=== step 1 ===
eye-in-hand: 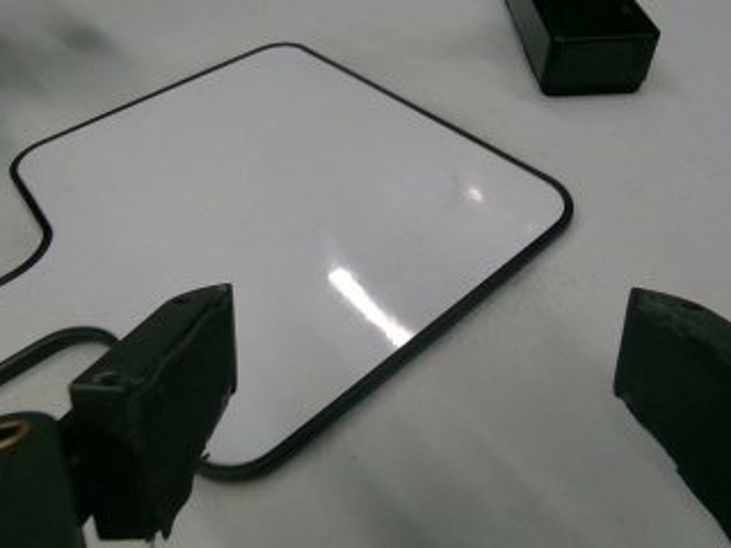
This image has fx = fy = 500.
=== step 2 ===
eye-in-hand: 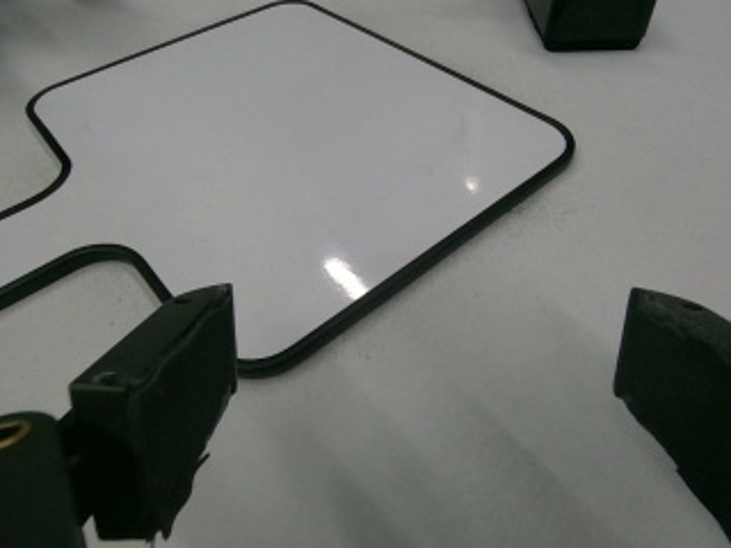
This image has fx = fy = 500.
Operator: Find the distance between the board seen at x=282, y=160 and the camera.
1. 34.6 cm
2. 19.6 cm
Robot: 2
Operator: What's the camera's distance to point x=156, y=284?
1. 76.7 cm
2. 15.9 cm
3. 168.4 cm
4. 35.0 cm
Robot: 2
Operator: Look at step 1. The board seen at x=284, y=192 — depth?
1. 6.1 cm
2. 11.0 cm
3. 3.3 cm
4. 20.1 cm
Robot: 4
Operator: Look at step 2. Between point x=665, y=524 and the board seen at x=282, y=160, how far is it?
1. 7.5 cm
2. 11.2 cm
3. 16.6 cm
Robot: 3
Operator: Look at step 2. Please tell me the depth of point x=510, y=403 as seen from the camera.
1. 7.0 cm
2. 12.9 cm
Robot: 2
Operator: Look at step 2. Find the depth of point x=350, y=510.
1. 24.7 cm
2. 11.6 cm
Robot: 2
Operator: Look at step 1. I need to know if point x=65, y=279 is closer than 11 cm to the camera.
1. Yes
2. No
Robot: 2
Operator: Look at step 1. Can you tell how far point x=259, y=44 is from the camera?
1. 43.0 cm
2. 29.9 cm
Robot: 2
